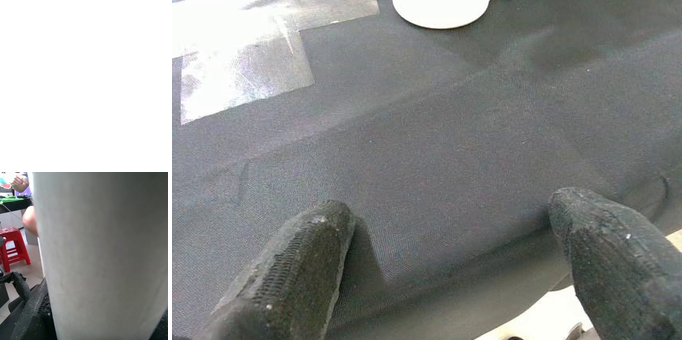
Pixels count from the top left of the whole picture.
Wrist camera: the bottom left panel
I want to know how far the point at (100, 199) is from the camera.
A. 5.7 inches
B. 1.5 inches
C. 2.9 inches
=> B
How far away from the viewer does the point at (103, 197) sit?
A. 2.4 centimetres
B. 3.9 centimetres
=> B
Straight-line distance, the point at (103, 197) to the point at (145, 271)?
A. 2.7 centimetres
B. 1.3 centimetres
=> A
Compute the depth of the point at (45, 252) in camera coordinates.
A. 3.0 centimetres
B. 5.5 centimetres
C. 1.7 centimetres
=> B
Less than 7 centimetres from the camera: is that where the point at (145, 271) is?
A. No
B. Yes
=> B
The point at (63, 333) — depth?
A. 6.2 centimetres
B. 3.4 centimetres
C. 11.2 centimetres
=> A
